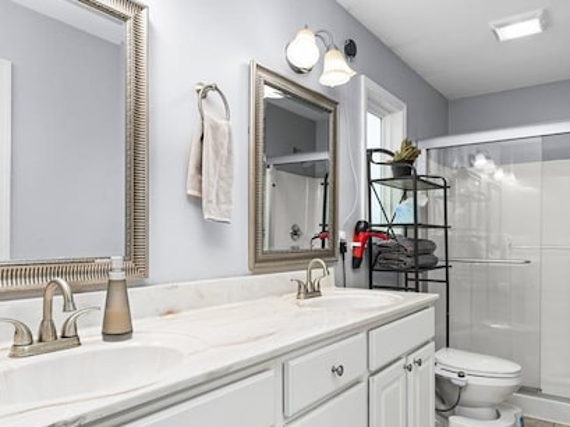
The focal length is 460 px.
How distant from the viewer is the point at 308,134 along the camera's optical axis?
2151mm

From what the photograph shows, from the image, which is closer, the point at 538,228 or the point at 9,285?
the point at 9,285

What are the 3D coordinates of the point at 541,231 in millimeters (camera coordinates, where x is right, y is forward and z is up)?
(1794, 3126, -129)

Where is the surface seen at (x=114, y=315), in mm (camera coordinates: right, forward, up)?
(-420, 1137, -253)

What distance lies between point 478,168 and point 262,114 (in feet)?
6.25

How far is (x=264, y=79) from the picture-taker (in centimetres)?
187

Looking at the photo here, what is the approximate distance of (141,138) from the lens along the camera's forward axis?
4.52 ft

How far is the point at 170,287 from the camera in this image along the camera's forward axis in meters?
1.45

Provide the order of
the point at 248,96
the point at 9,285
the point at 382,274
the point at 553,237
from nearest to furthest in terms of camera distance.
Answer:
the point at 9,285, the point at 248,96, the point at 382,274, the point at 553,237

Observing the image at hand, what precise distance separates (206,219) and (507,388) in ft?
5.87

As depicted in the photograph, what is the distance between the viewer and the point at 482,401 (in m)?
2.29

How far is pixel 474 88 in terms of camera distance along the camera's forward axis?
3.68m

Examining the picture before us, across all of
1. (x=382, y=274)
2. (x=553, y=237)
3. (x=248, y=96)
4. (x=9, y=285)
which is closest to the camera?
(x=9, y=285)

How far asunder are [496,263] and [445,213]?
1.66 ft

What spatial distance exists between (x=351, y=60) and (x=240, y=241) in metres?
1.32

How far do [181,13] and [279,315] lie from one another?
41.3 inches

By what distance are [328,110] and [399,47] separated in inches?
39.7

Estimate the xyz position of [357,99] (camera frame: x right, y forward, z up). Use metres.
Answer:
(0.40, 2.54, 0.63)

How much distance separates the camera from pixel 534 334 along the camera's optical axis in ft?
9.77

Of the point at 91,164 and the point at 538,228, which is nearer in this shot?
the point at 91,164

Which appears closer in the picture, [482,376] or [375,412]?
[375,412]

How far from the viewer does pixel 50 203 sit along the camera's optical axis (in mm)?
1190

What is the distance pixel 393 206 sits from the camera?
2.87 metres
